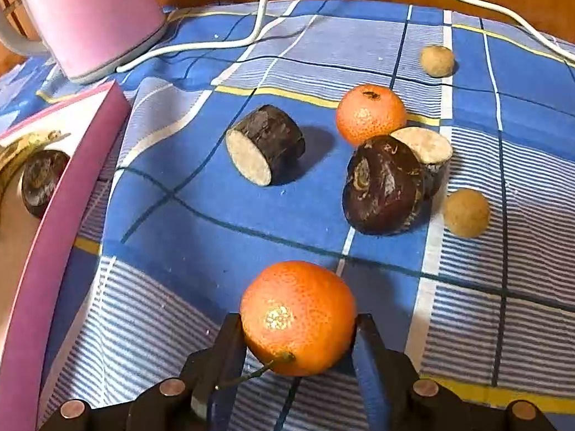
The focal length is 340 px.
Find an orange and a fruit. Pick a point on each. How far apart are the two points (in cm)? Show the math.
Orange: at (300, 311), depth ≈ 10.2 cm
Fruit: at (386, 181), depth ≈ 13.2 cm
Gap in the image plane ≈ 5.6 cm
Depth gap = 13.2 - 10.2 = 3.0 cm
Total distance = sqrt(gap in the image plane^2 + depth gap^2) = sqrt(5.6^2 + 3.0^2) = 6.4 cm
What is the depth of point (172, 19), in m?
0.349
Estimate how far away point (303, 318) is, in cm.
10.2
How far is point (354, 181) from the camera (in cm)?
14.8
